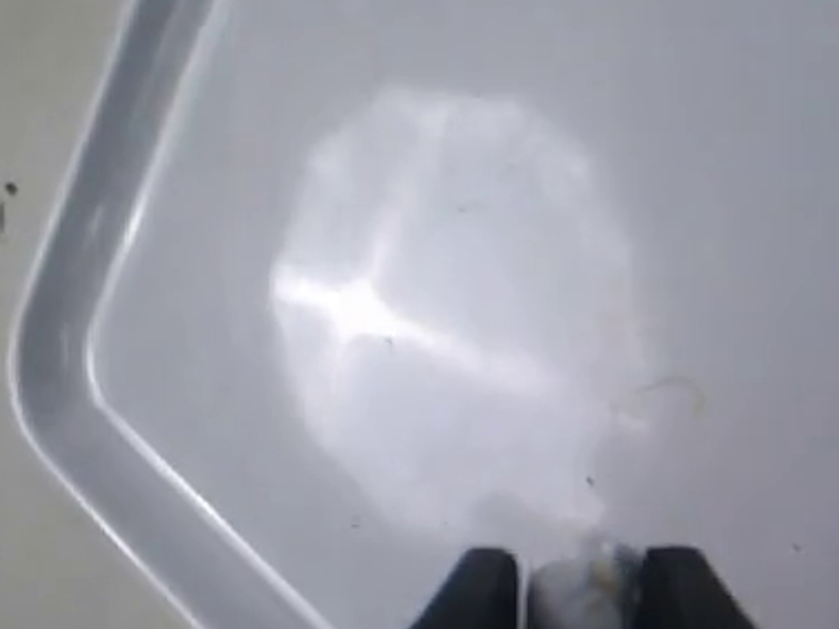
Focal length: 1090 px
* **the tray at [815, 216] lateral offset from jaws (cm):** right 3.6
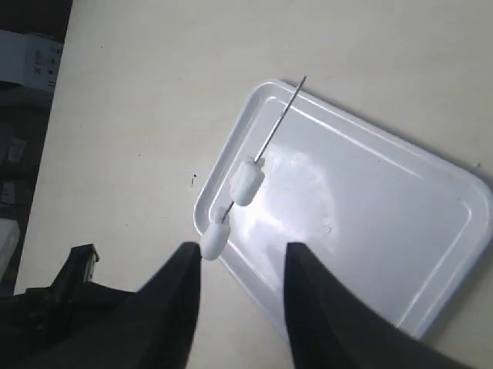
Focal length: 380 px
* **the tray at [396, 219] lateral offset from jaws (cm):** right 11.7
